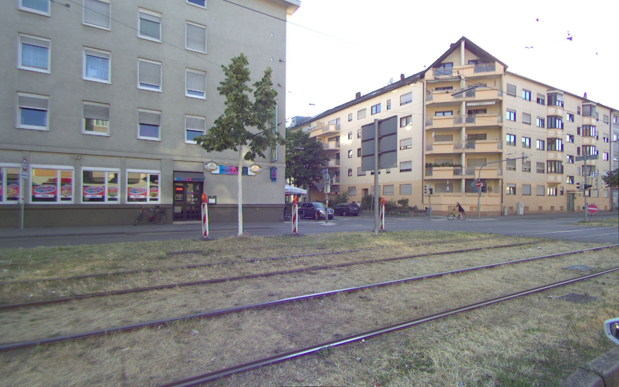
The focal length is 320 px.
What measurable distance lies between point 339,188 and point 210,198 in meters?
33.9

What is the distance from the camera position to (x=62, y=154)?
1599 cm

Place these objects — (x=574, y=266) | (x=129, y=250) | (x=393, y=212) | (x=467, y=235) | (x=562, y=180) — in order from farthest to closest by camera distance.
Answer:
(x=562, y=180)
(x=393, y=212)
(x=467, y=235)
(x=129, y=250)
(x=574, y=266)

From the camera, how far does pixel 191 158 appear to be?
19139mm

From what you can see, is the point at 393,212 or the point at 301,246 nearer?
the point at 301,246

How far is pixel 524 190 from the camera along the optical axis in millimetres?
38738

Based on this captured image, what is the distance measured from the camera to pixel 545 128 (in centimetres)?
4091

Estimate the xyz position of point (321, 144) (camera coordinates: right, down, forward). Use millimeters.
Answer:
(1464, -7609, 48848)

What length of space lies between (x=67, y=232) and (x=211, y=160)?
27.1 ft

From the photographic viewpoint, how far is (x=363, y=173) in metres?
46.7

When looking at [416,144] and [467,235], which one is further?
[416,144]

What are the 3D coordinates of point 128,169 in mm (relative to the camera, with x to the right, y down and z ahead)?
(-10102, -1385, 17523)

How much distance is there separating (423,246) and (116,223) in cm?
1555

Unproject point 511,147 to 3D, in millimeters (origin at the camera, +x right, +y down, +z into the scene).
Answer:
(23539, -5410, 37352)

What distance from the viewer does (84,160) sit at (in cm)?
1642

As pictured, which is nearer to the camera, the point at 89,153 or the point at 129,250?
the point at 129,250

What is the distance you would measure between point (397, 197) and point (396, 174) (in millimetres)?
2866

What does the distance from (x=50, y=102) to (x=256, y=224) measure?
460 inches

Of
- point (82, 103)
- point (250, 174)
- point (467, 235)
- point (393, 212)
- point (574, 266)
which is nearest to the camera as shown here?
point (574, 266)

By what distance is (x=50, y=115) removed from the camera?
1568cm

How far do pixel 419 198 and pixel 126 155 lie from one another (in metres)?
31.1

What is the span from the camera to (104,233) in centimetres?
1333

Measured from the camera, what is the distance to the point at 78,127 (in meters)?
16.3
